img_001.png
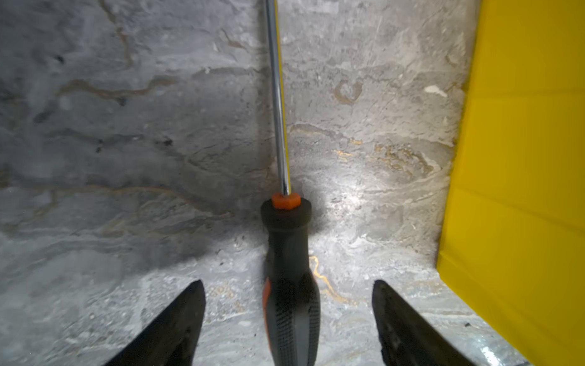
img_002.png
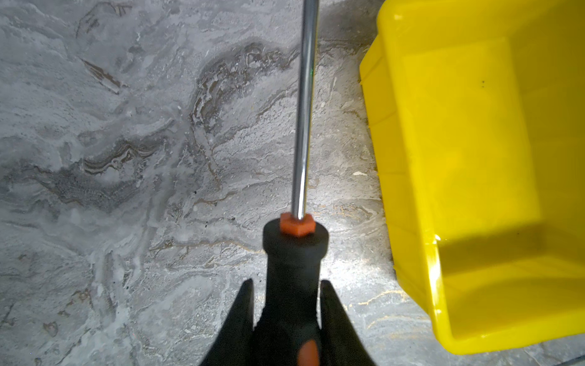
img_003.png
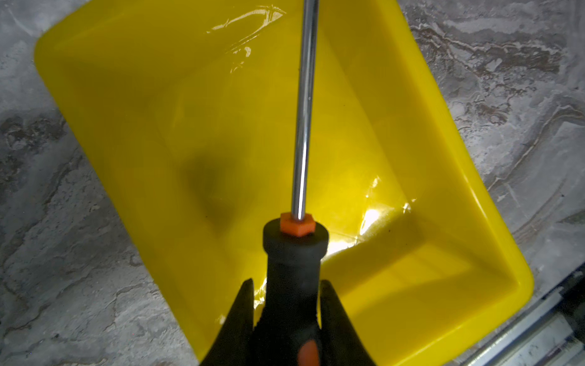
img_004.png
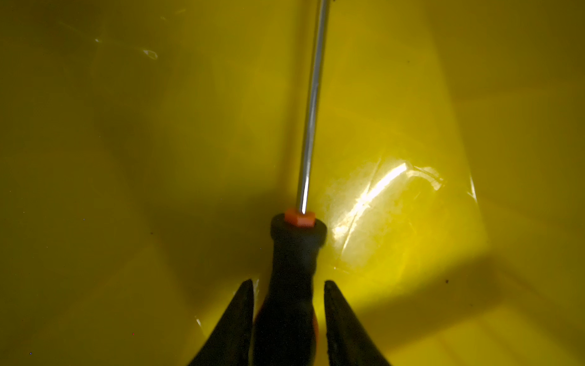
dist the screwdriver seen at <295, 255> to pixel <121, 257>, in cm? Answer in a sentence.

Pixel <121, 257> lies at a distance from the screwdriver seen at <295, 255> of about 7.1 cm.

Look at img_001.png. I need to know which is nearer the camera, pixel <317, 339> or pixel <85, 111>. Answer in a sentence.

Between pixel <317, 339> and pixel <85, 111>, the one closer to the camera is pixel <85, 111>.

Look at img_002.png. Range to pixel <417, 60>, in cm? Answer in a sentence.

The estimated depth of pixel <417, 60> from the camera is 21.8 cm.

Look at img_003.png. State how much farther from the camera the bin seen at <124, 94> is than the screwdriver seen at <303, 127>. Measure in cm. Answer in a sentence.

The bin seen at <124, 94> sits deeper in the scene than the screwdriver seen at <303, 127>, by 7.2 cm.

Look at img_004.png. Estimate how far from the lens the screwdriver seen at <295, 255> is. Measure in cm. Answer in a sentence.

The camera's distance to the screwdriver seen at <295, 255> comes out to 8.5 cm.

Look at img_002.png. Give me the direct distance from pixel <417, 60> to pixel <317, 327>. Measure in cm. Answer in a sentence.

Taking depth into account, pixel <417, 60> and pixel <317, 327> are 25.2 cm apart.

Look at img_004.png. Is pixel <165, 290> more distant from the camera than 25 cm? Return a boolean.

false

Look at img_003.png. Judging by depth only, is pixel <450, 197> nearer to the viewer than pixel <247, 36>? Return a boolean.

true

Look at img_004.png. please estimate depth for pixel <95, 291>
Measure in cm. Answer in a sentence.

As far as I can tell, pixel <95, 291> is 7.3 cm from the camera.

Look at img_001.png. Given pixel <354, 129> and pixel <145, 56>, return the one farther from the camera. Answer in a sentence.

Of pixel <354, 129> and pixel <145, 56>, the one sitting further away is pixel <354, 129>.

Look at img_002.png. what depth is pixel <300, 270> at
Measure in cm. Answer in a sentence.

The range from the camera to pixel <300, 270> is 7.2 cm.

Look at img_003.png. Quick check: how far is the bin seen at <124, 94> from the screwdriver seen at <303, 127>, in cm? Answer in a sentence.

The actual distance between the bin seen at <124, 94> and the screwdriver seen at <303, 127> is close to 14.6 cm.

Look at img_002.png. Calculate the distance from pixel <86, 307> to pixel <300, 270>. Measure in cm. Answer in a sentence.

Going straight from pixel <86, 307> to pixel <300, 270> covers 27.5 cm.

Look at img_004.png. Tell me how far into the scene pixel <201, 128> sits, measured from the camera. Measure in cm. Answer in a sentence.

Relative to the camera, pixel <201, 128> sits at a depth of 10.1 cm.

